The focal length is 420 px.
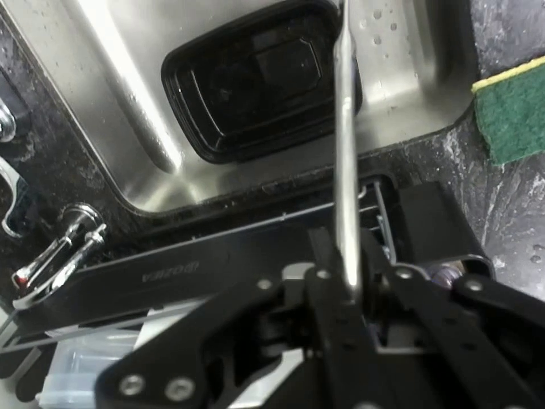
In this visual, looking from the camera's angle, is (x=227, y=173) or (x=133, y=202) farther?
(x=227, y=173)

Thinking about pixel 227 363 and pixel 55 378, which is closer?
pixel 227 363

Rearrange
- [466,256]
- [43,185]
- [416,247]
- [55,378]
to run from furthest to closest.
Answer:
[43,185]
[55,378]
[416,247]
[466,256]

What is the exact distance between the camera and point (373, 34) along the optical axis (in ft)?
1.636

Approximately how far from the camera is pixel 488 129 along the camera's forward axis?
0.369m

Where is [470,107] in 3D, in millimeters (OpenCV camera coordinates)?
(175, -86, 370)

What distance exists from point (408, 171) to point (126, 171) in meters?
0.333

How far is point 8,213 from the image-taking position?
38.6cm

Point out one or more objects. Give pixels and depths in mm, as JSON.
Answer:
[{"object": "sink", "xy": [144, 101], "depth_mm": 558}]

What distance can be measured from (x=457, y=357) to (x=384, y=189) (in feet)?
0.974

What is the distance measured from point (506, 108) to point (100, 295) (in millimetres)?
402

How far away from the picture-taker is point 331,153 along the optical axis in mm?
468

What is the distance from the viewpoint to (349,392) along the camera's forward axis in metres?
0.073

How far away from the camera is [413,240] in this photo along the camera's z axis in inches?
12.38

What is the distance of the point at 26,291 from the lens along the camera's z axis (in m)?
0.415

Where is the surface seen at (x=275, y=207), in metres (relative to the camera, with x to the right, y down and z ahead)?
(0.002, 0.003, 0.408)

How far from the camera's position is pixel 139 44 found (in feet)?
1.733

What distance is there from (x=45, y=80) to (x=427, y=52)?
412mm
